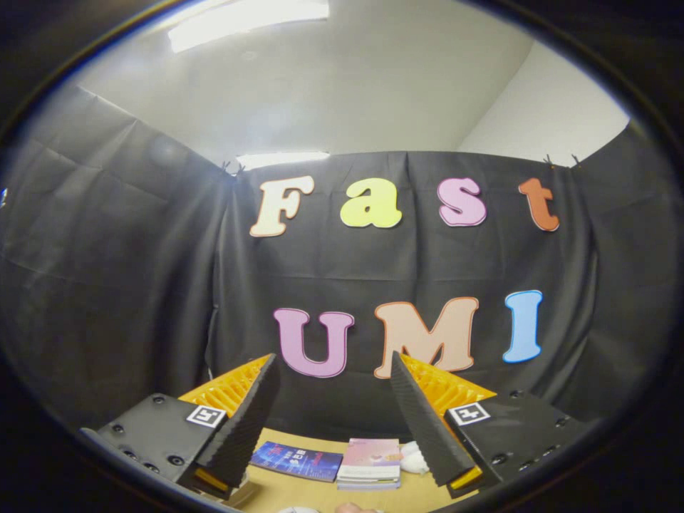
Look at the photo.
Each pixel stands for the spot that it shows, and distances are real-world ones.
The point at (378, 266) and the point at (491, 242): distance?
about 45.9 centimetres

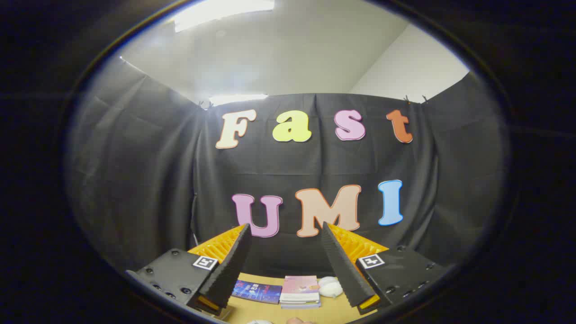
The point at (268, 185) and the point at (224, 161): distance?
about 34.8 centimetres

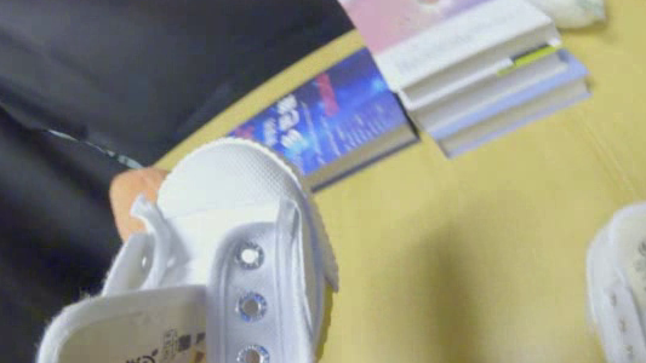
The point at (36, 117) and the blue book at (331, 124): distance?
about 70.6 centimetres

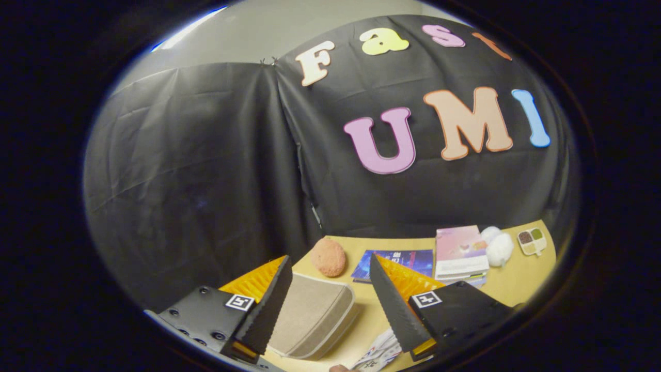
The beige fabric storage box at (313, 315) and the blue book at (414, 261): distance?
about 37.6 centimetres

